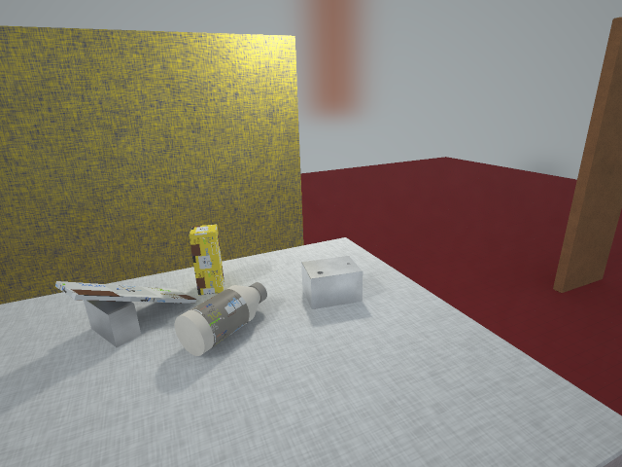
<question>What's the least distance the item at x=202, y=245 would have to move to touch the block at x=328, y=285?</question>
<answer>Around 5.3 in.</answer>
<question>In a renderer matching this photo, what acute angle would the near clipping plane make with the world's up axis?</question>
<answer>Around 20°.</answer>
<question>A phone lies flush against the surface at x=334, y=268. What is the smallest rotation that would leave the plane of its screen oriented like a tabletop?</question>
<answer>Around 0°.</answer>
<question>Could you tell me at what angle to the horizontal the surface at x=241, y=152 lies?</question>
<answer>Around 90°.</answer>
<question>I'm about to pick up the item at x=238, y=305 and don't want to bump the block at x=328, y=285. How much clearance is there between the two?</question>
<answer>Around 2.5 in.</answer>
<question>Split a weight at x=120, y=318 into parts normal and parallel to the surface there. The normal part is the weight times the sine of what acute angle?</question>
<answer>Around 0°.</answer>
